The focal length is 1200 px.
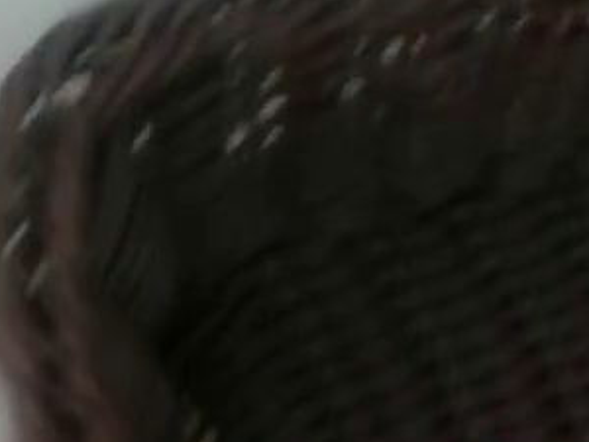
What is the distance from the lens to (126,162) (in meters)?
0.194

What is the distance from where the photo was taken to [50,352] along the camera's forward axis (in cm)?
17.2

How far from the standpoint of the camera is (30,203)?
0.582ft

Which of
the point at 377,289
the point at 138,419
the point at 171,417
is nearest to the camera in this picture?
the point at 138,419

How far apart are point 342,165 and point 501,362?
5.3cm

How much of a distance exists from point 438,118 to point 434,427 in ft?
0.199

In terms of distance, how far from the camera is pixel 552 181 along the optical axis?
26.1cm

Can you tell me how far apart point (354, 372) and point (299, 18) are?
76 millimetres

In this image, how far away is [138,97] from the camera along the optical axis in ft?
0.623

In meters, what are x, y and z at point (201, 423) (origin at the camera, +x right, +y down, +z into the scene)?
(-0.018, 0.039, 0.228)

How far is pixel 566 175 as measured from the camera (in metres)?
0.262

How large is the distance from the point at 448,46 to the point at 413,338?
61 mm

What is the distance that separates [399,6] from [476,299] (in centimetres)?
7.2

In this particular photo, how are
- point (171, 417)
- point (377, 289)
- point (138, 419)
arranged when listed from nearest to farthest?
point (138, 419) < point (171, 417) < point (377, 289)

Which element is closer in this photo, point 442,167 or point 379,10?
point 379,10

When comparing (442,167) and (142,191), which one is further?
(442,167)

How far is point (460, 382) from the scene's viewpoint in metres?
0.242

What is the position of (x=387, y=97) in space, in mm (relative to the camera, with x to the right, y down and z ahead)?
(17, -22, 220)

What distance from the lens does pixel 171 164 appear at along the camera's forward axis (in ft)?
0.676

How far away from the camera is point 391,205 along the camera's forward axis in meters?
0.248

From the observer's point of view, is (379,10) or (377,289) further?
(377,289)

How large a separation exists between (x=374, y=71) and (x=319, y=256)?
4.6cm

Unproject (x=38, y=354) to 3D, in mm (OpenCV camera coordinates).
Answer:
(-37, 19, 172)
